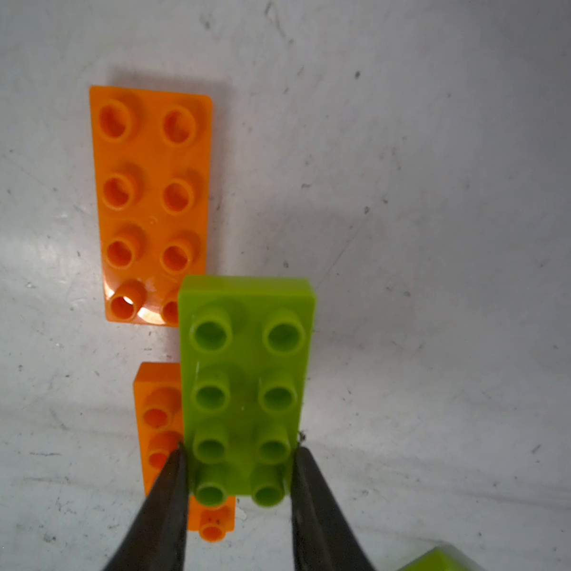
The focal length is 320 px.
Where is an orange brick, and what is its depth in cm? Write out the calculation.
Location: (151, 127)
Endpoints: (98, 204), (207, 209)
Size in the image = √((207 − 98)² + (209 − 204)²) = 109 px
Physical size ≈ 3.0 cm
Distance = focal length × physical size / size in the image = 320 × 3.0 / 109 = 8.8 cm
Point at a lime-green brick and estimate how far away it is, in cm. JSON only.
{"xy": [246, 319], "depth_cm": 7.4}
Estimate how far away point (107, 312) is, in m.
0.099
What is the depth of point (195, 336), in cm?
7.2
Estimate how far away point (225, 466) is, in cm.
8.8
